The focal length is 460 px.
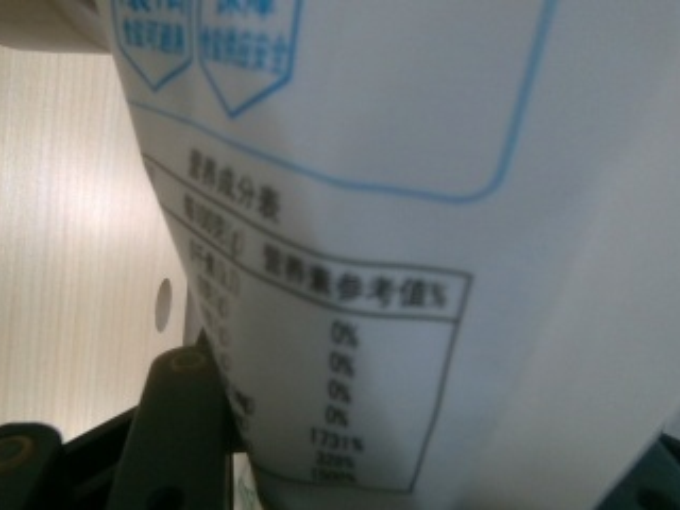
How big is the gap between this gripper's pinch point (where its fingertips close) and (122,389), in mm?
255

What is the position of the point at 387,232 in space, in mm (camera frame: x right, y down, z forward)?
(5, -2, 49)

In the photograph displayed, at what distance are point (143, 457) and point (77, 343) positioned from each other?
20.6 centimetres

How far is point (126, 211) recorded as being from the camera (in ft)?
0.898

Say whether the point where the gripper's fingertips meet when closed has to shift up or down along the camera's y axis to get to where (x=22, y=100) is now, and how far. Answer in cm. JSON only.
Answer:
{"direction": "up", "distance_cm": 6.8}

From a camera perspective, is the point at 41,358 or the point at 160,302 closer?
the point at 41,358

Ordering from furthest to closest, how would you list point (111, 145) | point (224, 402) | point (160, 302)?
point (160, 302) > point (111, 145) > point (224, 402)

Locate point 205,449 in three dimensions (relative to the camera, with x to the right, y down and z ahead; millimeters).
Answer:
(-19, 27, 63)

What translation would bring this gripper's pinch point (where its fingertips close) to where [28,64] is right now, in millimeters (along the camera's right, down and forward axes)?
(-120, -83, 55)

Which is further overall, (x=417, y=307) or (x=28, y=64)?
(x=28, y=64)

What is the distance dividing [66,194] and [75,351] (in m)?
0.084

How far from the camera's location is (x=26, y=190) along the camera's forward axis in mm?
176

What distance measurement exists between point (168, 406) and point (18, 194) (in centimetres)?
15.0

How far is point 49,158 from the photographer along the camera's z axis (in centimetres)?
18.9

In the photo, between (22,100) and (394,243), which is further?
(22,100)

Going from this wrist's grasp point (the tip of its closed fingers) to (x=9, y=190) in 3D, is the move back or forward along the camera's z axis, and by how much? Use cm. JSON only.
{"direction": "forward", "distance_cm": 5.3}

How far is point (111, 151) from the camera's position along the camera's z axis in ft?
0.804

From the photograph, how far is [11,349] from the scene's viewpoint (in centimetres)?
17.9

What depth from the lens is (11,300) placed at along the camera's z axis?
175 mm

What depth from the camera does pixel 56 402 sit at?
216mm

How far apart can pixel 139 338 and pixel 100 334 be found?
6.6 centimetres

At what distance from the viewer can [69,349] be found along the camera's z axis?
0.225 metres

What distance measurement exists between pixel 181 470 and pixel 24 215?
166 mm

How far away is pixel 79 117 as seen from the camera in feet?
0.682

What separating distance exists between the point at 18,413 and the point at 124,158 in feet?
0.486

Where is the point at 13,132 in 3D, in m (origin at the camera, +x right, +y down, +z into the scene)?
(-0.124, -0.047, 0.165)

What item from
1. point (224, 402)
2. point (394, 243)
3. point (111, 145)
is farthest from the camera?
point (111, 145)
